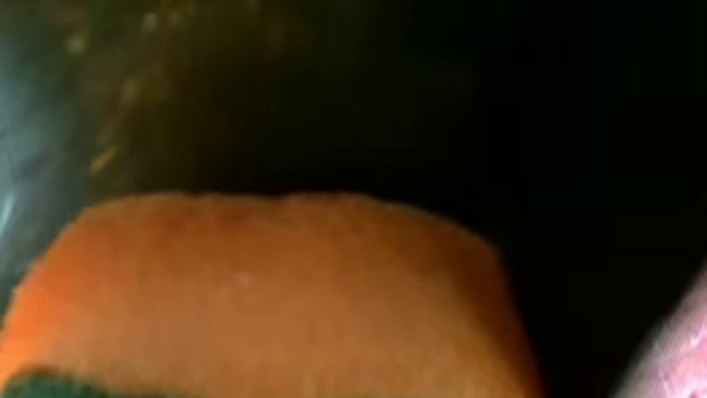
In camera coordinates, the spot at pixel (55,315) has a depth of 7.8 cm.
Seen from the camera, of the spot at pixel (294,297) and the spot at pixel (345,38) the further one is the spot at pixel (345,38).
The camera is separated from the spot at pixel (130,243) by 8.0 cm.
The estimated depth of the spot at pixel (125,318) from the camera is 7.6 cm.
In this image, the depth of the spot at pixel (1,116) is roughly 9.4 cm.
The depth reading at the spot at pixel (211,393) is 7.2 cm.
